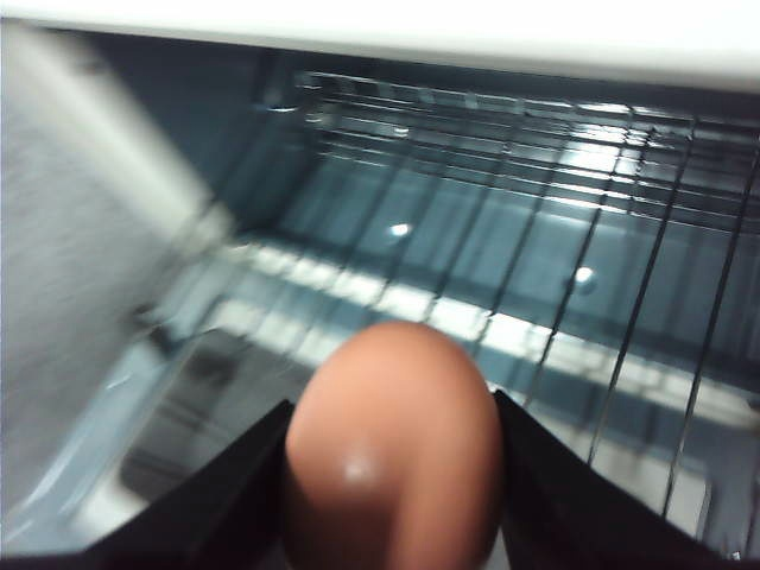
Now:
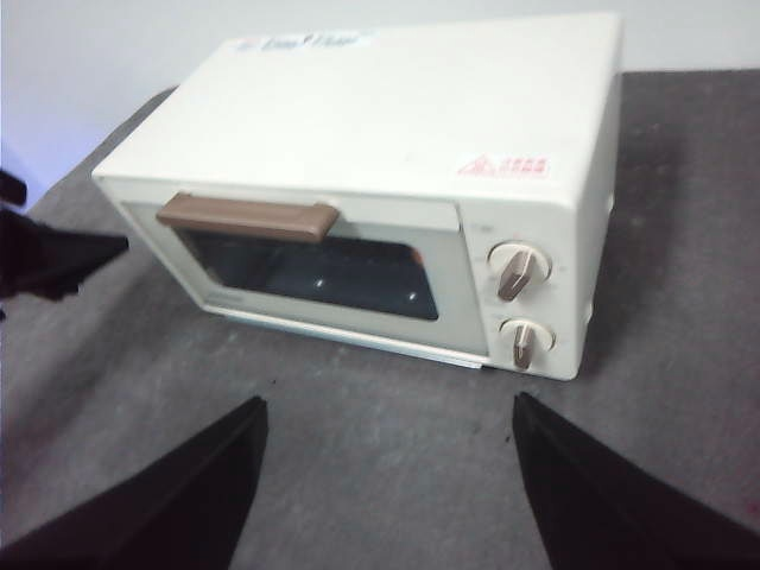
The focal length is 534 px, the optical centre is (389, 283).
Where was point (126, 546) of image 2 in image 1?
on the gripper
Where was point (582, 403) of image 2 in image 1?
out of view
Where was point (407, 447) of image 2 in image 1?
out of view
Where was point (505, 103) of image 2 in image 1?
out of view
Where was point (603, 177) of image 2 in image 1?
out of view
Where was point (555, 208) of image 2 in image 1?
out of view
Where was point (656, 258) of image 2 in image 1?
out of view
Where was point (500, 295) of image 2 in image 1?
out of view
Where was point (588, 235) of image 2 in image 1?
out of view
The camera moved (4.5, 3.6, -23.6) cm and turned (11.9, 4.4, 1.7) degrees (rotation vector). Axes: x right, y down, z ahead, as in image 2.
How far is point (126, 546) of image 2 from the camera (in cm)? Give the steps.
Same point in image 1: it moves with the camera, so can't triangulate
Depth ≈ 6.9 cm
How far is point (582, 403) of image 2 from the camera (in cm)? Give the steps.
Same point in image 1: out of view, so can't triangulate
Depth ≈ 41.1 cm
